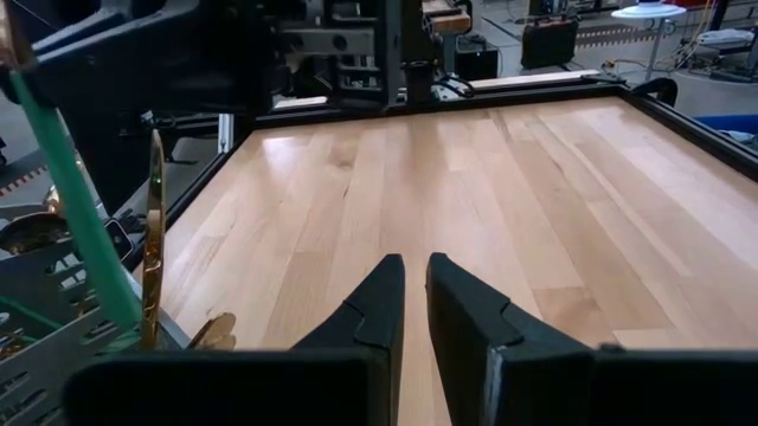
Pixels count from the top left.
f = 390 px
Question: Q: how far are the fingertips from the teal handle at pixel column 90, row 247? A rough figure will do.
Answer: approx. 13 centimetres

